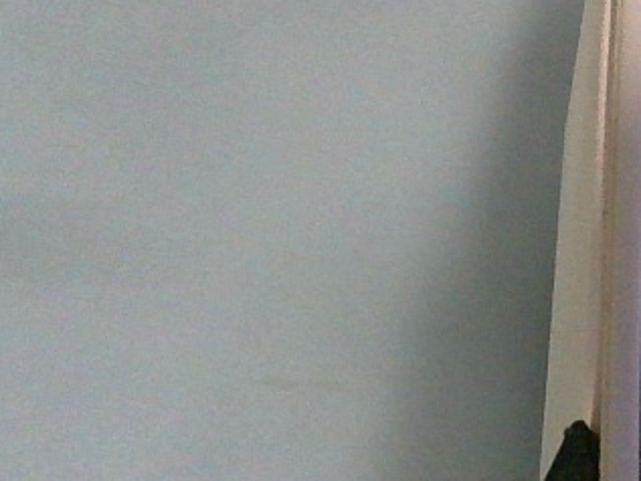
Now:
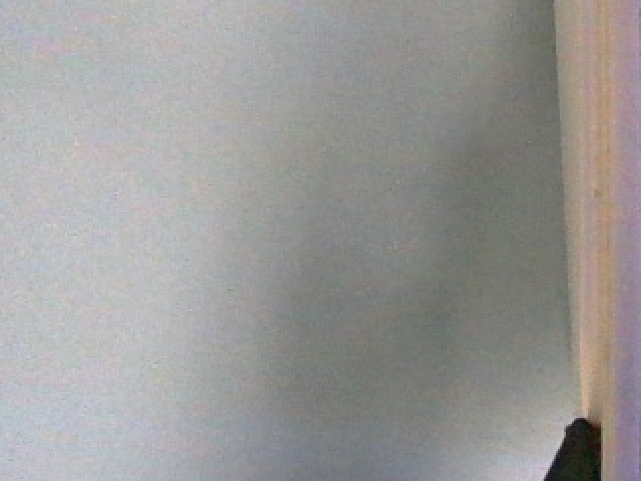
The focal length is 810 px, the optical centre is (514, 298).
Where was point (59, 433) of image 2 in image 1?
out of view
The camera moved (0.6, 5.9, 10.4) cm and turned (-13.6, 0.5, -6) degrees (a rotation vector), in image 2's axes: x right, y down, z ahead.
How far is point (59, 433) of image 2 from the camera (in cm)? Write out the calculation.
In image 1: out of view, so can't triangulate
Depth by eye ≈ 30.0 cm
